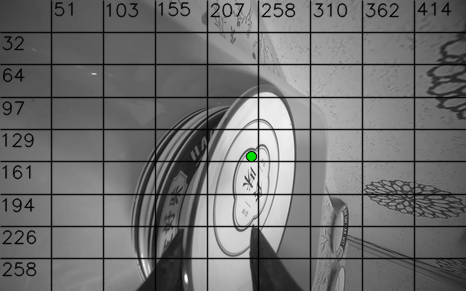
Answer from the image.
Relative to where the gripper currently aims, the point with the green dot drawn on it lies 2.7 cm to the right and 2.2 cm up.
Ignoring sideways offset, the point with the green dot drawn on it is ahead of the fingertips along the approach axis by 5.0 cm.
